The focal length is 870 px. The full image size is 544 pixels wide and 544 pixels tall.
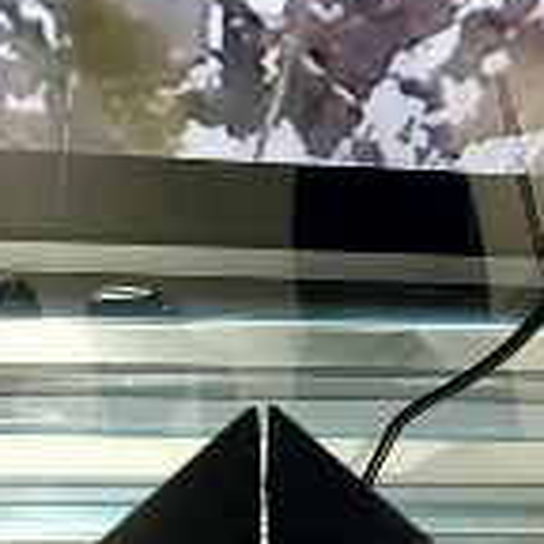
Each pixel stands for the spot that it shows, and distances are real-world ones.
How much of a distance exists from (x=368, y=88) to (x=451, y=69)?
0.92 inches

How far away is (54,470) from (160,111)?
0.37 meters

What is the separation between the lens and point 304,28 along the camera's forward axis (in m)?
0.23

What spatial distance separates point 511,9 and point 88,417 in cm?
39.0

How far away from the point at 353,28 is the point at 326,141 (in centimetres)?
3.9

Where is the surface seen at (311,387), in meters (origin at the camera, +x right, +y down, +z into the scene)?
(0.026, 0.076, 0.571)

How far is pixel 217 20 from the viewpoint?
0.23 m

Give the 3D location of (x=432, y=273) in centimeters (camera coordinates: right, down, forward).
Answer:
(10.7, 0.2, 58.5)

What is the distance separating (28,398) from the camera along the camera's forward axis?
0.54 meters

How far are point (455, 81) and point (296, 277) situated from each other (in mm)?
323

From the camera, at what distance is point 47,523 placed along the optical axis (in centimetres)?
56.9

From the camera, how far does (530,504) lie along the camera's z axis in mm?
628

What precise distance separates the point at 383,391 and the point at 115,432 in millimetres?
178

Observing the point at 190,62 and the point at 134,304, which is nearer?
the point at 190,62

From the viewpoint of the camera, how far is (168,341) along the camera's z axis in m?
0.55

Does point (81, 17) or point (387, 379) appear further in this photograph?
point (387, 379)

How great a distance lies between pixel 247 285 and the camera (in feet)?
1.84

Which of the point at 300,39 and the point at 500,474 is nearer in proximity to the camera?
the point at 300,39

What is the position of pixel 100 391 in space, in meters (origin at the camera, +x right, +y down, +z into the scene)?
(-0.110, 0.076, 0.548)

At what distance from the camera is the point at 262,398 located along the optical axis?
0.57 metres

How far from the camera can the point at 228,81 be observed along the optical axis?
0.25 m
